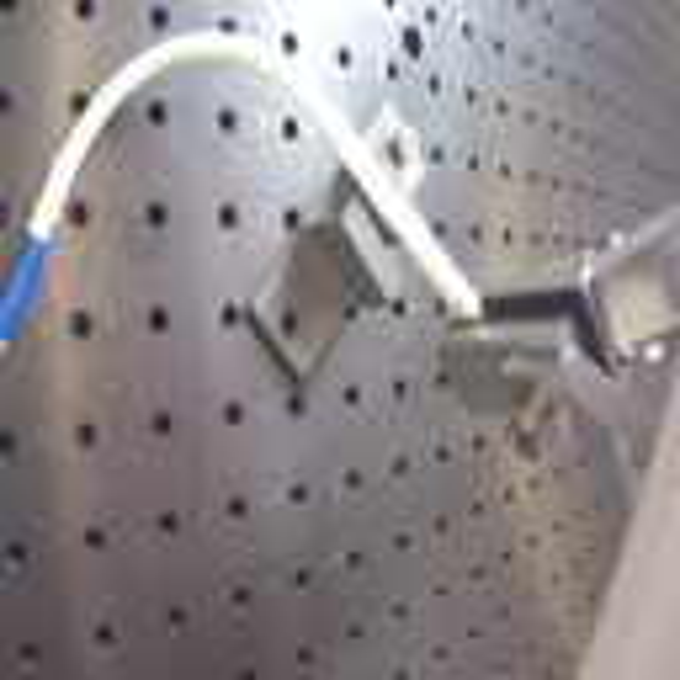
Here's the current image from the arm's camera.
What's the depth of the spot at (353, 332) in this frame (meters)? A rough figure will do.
Around 0.21 m
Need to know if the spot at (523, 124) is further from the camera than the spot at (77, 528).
Yep
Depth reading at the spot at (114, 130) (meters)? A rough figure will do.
Around 0.15 m
